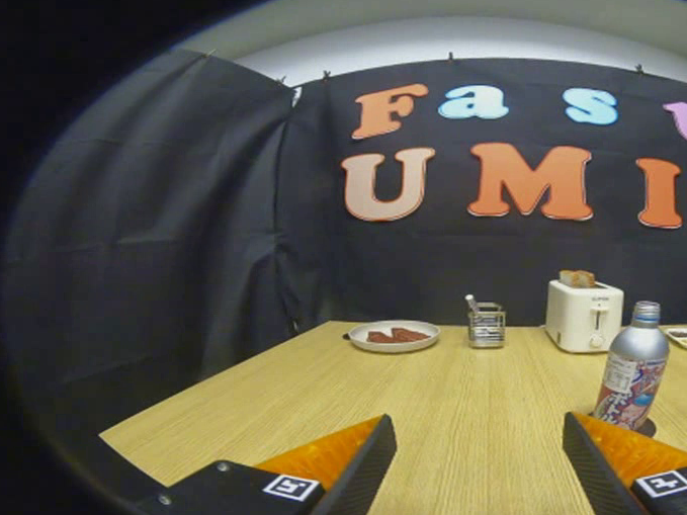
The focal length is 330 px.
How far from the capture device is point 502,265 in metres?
0.777

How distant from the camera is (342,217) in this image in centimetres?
101.6

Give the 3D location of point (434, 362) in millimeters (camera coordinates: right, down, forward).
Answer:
(149, 205, 520)

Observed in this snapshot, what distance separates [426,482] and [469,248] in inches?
28.18

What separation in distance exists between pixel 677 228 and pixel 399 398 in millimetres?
847

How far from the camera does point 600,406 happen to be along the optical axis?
213 mm

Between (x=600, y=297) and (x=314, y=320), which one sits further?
(x=314, y=320)

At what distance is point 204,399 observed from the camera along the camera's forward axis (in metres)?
0.407

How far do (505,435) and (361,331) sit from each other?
0.481 meters

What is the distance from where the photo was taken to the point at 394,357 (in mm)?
564

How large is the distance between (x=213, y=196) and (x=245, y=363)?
62.4 cm

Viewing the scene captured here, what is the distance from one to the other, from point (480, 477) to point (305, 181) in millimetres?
1018

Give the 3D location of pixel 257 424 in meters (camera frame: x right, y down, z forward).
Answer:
(-0.119, 0.209, 0.336)

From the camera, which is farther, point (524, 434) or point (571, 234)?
point (571, 234)

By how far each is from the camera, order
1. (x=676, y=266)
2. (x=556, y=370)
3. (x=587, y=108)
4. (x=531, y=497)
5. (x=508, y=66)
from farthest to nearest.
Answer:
1. (x=508, y=66)
2. (x=587, y=108)
3. (x=676, y=266)
4. (x=556, y=370)
5. (x=531, y=497)

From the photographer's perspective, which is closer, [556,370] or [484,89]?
[556,370]

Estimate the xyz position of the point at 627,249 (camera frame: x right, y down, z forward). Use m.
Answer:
(0.693, -0.053, 0.605)

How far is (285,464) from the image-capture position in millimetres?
96

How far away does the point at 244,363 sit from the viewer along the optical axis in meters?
0.563

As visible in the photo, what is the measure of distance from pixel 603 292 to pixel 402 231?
1.882 ft

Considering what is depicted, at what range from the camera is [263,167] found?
1.072m

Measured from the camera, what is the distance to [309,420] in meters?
0.345

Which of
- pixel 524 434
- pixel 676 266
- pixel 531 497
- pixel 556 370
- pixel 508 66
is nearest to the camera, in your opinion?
pixel 531 497
